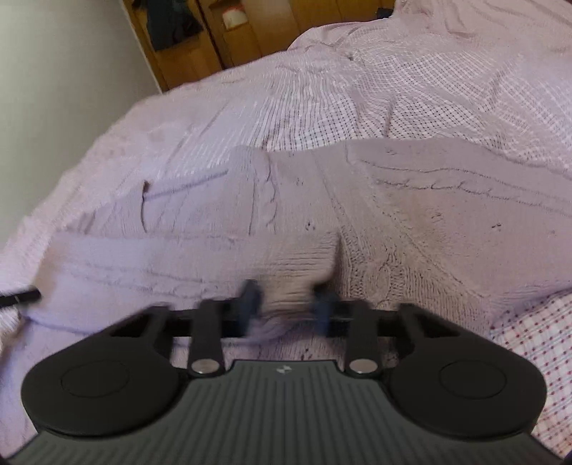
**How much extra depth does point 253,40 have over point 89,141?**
38 cm

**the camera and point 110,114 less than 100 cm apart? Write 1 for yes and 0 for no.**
0

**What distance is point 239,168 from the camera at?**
29 cm

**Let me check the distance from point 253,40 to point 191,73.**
112 cm

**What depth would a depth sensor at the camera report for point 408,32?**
71 cm

